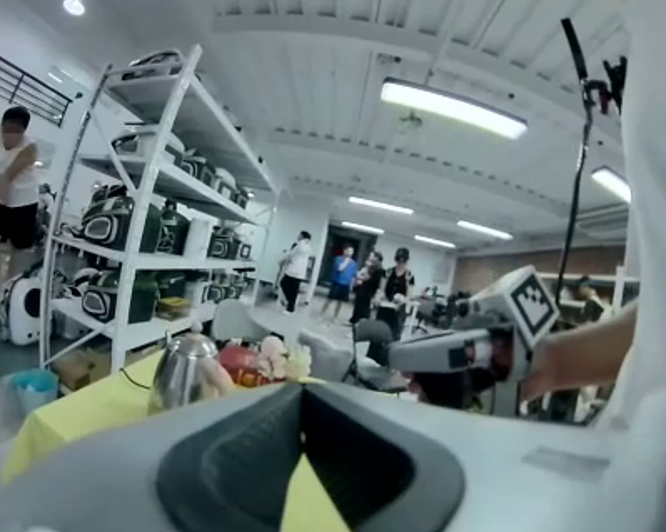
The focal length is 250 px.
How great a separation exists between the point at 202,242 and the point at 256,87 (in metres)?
2.06

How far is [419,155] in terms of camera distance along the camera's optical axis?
3.29 m

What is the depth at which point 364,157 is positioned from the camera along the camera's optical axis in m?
3.32

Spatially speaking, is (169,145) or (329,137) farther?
(329,137)

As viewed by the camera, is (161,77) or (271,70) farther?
(271,70)

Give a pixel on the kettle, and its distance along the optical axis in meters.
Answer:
(184, 367), 0.407 meters

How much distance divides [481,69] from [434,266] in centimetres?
429.7

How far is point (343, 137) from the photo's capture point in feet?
10.66

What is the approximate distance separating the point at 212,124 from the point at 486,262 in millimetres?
5621

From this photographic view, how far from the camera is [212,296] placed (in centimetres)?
192.8

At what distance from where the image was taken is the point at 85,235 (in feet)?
2.69

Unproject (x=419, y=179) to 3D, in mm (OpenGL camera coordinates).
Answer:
(1441, 1405, -3964)

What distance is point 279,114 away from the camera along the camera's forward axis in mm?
2859

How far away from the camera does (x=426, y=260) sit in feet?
17.43

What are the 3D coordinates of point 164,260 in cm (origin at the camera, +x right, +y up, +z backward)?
(-80.5, 2.1, -104.1)

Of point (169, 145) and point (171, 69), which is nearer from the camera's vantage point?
point (171, 69)

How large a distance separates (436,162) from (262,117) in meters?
2.43

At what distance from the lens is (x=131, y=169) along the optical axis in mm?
992
